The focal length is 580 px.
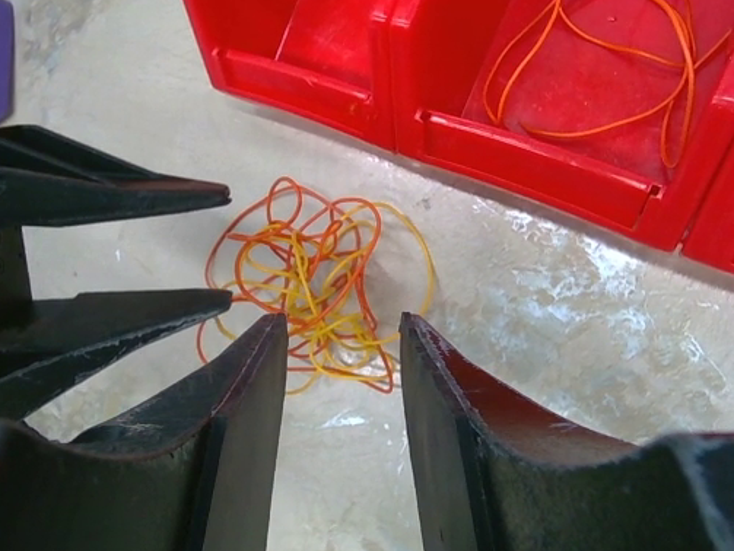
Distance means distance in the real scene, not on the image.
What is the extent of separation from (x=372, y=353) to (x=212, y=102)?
18.6cm

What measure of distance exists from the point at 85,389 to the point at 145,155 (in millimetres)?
164

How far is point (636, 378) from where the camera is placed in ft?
0.794

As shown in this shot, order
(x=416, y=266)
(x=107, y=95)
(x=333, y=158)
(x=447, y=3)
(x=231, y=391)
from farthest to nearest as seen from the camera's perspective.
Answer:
(x=107, y=95)
(x=333, y=158)
(x=416, y=266)
(x=447, y=3)
(x=231, y=391)

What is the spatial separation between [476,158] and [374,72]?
2.16 inches

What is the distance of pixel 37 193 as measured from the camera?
15.9 cm

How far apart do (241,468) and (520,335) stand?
19.7cm

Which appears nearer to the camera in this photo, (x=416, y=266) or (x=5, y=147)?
(x=5, y=147)

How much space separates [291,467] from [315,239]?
0.123 meters

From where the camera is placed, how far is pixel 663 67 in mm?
240

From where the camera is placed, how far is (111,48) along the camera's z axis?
39.3 centimetres

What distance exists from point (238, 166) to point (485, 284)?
6.40 inches

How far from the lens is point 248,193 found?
1.093 ft

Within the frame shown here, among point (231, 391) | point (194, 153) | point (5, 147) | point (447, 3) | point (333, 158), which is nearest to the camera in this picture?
point (231, 391)

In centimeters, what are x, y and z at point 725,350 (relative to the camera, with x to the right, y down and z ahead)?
(14.1, 2.9, 22.9)

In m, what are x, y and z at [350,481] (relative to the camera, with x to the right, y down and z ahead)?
(-0.008, 0.105, 0.295)

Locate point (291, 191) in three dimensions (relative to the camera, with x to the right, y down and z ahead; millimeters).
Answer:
(-43, -47, 321)

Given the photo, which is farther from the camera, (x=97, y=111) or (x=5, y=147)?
(x=97, y=111)

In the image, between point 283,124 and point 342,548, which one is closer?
point 342,548

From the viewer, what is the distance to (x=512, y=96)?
0.267m

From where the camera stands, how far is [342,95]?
0.851 ft

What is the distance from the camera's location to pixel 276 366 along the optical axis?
0.128 metres

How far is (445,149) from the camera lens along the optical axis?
0.242 metres
